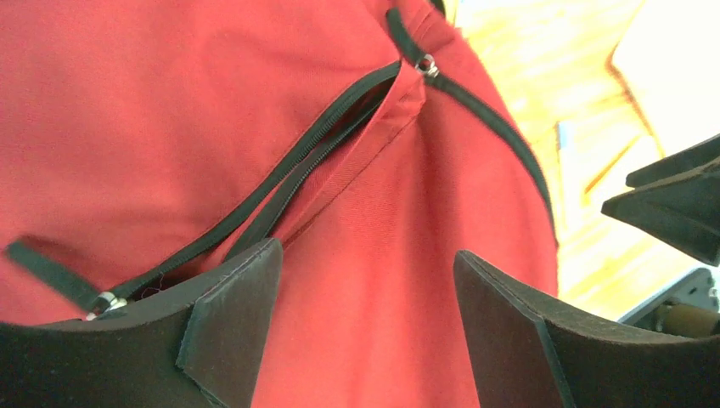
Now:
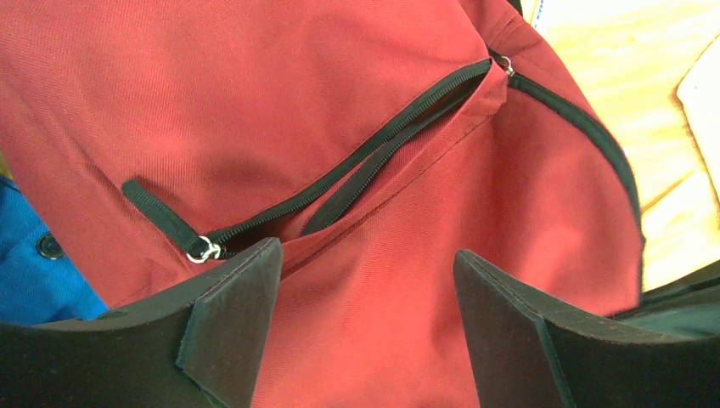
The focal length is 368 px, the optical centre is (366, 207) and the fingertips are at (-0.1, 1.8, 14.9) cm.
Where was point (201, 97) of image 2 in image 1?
[89, 138]
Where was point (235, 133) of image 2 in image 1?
[132, 173]
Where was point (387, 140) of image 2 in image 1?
[301, 159]
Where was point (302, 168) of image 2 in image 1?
[214, 201]
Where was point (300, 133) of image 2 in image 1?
[206, 162]
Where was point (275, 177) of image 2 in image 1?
[184, 214]
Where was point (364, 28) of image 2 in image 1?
[263, 42]
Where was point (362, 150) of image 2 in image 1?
[277, 173]
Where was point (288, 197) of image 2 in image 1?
[201, 234]
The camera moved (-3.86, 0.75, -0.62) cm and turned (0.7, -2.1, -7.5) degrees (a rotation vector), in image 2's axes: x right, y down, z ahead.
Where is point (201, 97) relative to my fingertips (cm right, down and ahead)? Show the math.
Match in image 1: (89, 138)
Lens distortion: small
Without the rotation = (89, 138) rotated by (-0.7, 2.1, 7.5) degrees = (121, 111)
Disparity in x = 121 - 201 = -80 px
Pixels from centre = 121 - 366 = -245 px
Depth = (focal length * move right - pixels from centre * move ahead) / disparity = (368 * (-3.86) - (-245) * (-0.62)) / (-80) = (-1420.48 - 151.9) / (-80) = -1572.38 / (-80) = 19.7 cm
Right of the camera = (x - centre x) * depth / focal length = (201 - 366) * 19.7 / 368 = -8.8 cm
Down from the camera = (y - centre y) * depth / focal length = (97 - 207) * 19.7 / 368 = -5.9 cm
Offset = (right, down, depth) - fingertips = (-8.8, -5.9, 19.7) - (-0.1, 1.8, 14.9) = (-8.7, -7.7, 4.8) cm
Between the fingers? no
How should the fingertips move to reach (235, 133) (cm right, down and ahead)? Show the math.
Match in image 1: (132, 173)
Lens distortion: small
Without the rotation = (132, 173) rotated by (-0.7, 2.1, 7.5) degrees = (157, 150)
Disparity in x = 157 - 235 = -78 px
Pixels from centre = 157 - 366 = -209 px
Depth = (focal length * move right - pixels from centre * move ahead) / disparity = (368 * (-3.86) - (-209) * (-0.62)) / (-78) = (-1420.48 - 129.58) / (-78) = -1550.06 / (-78) = 19.9 cm
Right of the camera = (x - centre x) * depth / focal length = (235 - 366) * 19.9 / 368 = -7.1 cm
Down from the camera = (y - centre y) * depth / focal length = (133 - 207) * 19.9 / 368 = -4.0 cm
Offset = (right, down, depth) - fingertips = (-7.1, -4.0, 19.9) - (-0.1, 1.8, 14.9) = (-7.0, -5.8, 5.0) cm
Between the fingers? no
